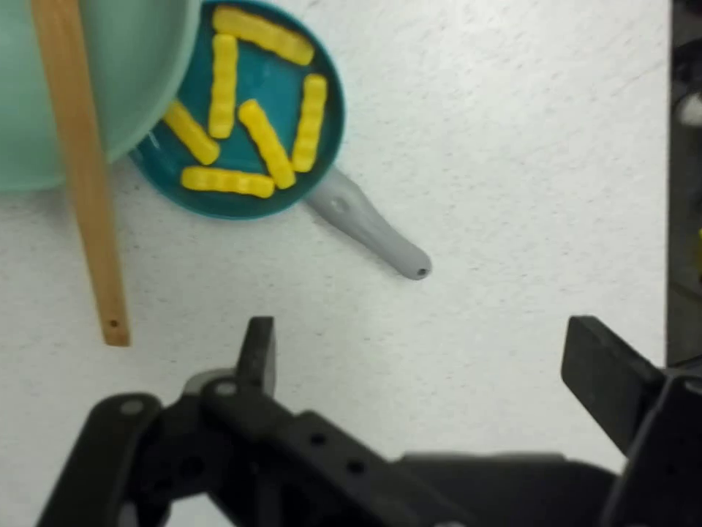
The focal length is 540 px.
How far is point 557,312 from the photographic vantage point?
410 millimetres

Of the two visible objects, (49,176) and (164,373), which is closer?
(49,176)

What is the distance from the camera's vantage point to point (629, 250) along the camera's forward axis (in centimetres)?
38.9

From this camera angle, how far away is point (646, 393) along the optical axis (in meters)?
0.12

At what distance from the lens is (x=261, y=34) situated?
265 mm

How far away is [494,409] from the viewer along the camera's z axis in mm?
459

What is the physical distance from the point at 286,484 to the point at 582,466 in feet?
0.17

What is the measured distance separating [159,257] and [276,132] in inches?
4.36

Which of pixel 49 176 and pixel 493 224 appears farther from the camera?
pixel 493 224

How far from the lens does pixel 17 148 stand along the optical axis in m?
0.24

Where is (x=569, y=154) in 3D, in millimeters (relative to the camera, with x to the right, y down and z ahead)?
(134, -67, 341)

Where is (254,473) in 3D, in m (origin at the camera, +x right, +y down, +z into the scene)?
(-0.018, 0.038, 0.096)

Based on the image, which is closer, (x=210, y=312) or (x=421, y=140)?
(x=421, y=140)

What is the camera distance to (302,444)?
9.0 centimetres

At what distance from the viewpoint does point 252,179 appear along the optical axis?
302 mm

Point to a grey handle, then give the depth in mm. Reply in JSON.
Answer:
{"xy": [371, 227], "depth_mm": 317}

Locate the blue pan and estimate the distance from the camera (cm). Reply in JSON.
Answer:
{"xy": [276, 80], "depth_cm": 28.6}

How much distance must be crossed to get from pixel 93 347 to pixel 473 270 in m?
0.27

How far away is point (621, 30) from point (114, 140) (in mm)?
273
